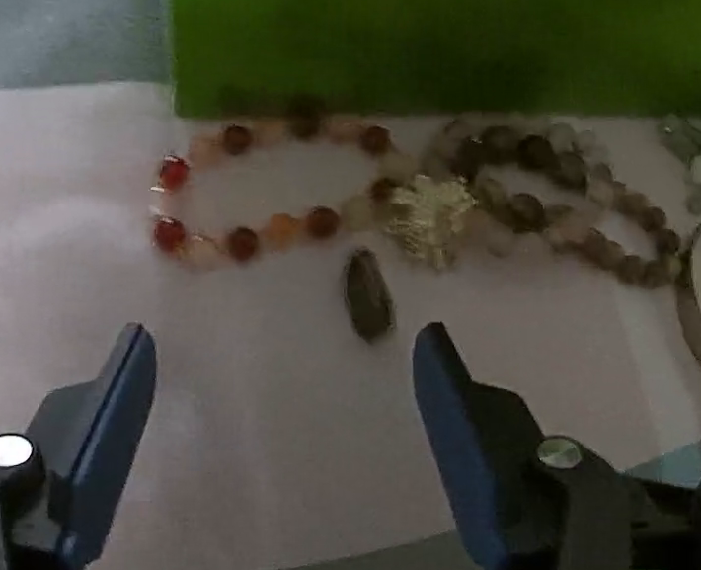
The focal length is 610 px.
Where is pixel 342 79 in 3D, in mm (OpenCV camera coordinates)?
(-2, -53, 152)

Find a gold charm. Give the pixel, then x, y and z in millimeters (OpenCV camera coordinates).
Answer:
(427, 210), at (19, -18, 149)

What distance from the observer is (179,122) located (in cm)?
15.6

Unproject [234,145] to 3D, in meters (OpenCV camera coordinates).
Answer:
(-0.030, -0.036, 0.154)

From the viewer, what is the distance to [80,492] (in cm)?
7.2

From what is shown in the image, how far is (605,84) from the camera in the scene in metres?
0.172

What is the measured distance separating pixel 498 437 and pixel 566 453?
0.011 m

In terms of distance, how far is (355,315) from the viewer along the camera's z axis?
0.473ft

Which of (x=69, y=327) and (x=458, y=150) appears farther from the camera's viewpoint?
(x=458, y=150)

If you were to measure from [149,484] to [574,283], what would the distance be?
4.71 inches

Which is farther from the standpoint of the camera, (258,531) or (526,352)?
(526,352)

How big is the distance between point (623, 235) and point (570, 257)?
0.077 ft

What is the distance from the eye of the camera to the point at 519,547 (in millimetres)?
68

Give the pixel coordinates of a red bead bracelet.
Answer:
(175,171)

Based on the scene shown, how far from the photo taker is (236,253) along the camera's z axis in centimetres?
14.4

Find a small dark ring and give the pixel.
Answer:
(367, 296)

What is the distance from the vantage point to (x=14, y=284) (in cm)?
13.0

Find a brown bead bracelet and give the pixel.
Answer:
(608, 235)

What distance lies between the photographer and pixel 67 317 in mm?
130

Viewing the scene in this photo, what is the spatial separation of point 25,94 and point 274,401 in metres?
0.111

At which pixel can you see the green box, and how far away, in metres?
(480, 18), 0.138 metres
